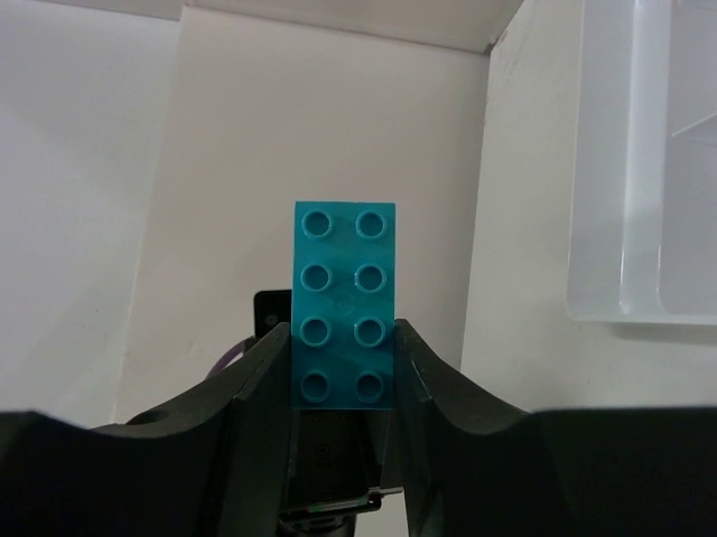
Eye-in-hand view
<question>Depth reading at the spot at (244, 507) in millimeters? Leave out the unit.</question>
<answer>80</answer>
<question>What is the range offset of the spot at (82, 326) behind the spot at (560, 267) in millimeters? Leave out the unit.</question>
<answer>390</answer>
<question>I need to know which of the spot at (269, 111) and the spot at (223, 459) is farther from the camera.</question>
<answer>spot at (269, 111)</answer>
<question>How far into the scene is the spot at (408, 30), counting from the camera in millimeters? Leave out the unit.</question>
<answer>767</answer>
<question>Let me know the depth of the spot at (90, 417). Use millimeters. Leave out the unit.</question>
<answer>801</answer>
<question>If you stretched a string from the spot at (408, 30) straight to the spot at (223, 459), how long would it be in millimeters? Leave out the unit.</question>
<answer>838</answer>
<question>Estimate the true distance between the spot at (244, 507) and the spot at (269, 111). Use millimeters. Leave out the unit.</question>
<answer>787</answer>
